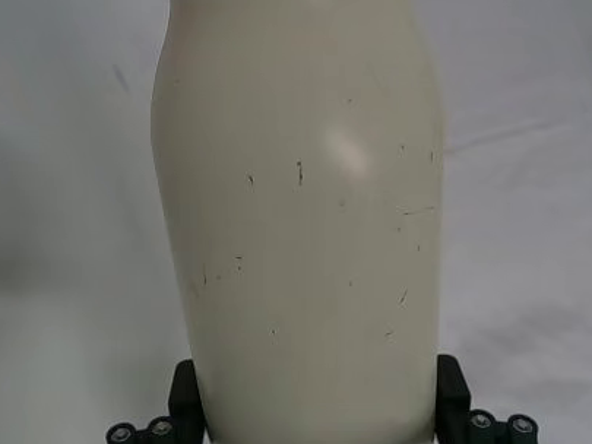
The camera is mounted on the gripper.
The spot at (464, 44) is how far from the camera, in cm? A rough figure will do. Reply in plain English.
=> The estimated depth of the spot at (464, 44) from the camera is 51 cm.
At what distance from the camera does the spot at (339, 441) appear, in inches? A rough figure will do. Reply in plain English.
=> In camera coordinates, the spot at (339, 441) has a depth of 6 in.
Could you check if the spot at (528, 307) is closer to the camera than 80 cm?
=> Yes
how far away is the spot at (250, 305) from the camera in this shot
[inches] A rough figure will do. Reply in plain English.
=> The camera sees the spot at (250, 305) at a depth of 5 in.
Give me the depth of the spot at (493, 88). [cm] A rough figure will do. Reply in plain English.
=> The spot at (493, 88) is at a depth of 51 cm.
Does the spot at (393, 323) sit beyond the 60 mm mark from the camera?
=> Yes
